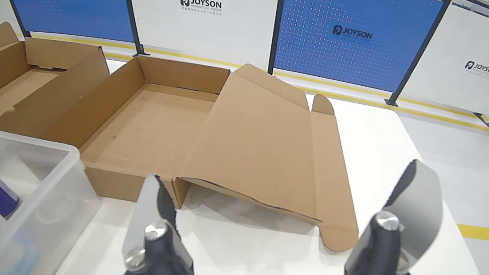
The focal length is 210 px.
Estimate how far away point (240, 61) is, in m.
2.361
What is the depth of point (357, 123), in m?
0.526
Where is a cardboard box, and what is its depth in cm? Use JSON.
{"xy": [255, 143], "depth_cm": 34.5}
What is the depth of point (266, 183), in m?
0.297
